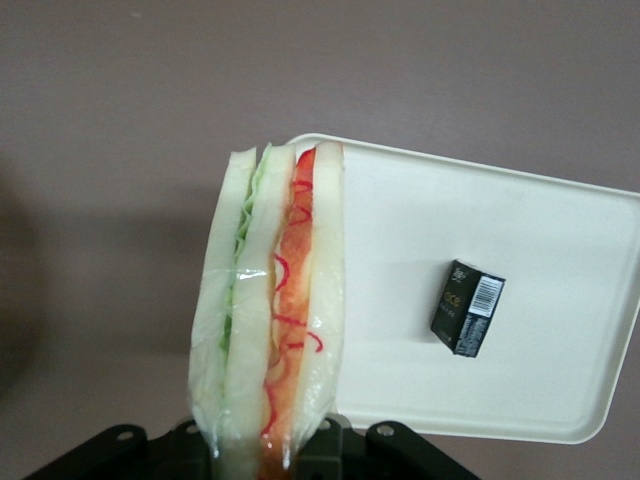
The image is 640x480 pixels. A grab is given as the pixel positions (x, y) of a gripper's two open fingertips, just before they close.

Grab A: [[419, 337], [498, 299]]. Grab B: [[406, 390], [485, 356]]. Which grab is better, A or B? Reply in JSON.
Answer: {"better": "A", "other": "misses"}

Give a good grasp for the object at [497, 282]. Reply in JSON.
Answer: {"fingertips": [[436, 345], [473, 257]]}

